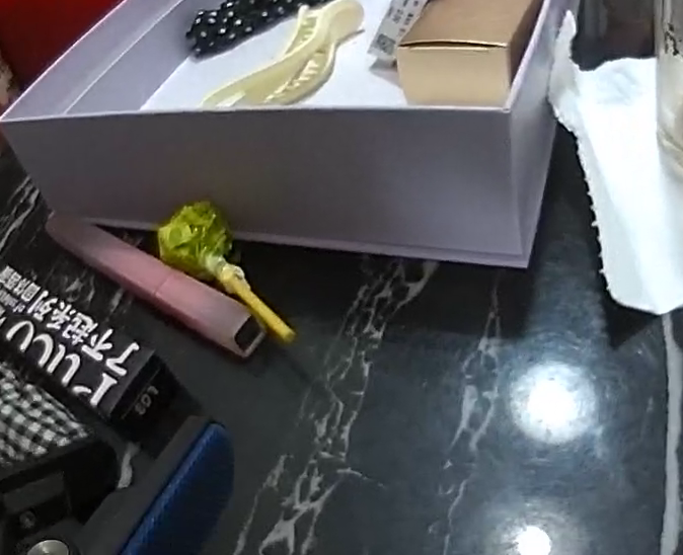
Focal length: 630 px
From where this photo was taken, how far away is the spot at pixel (x=426, y=367)?
=> around 6.9in
Taking the spot at pixel (x=192, y=463) as the closer one, how much farther is the spot at pixel (x=274, y=45)?
=> around 8.7in
Estimate the camera's range to the spot at pixel (x=62, y=375).
=> around 7.4in
I need to know which is nearer the camera, the spot at pixel (x=511, y=131) or the spot at pixel (x=644, y=498).
=> the spot at pixel (x=644, y=498)
Along the viewing direction, how far away is the spot at pixel (x=531, y=534)?
=> around 5.4in
Quick check: how far is the spot at pixel (x=62, y=375) from the spot at pixel (x=192, y=463)?
=> around 4.1in
How far is the spot at pixel (x=531, y=534) from the spot at pixel (x=511, y=131)?
=> around 4.0in
Please determine how far apart the spot at pixel (x=426, y=367) and the spot at pixel (x=644, y=498) are.
=> around 2.8in
